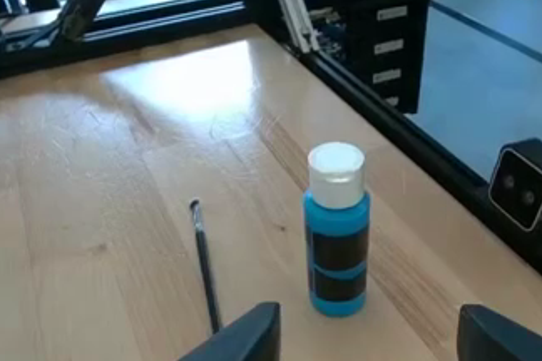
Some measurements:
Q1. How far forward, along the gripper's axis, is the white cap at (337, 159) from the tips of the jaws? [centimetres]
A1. 15.6 cm

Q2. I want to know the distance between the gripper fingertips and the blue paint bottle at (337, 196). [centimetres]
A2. 15.2 cm

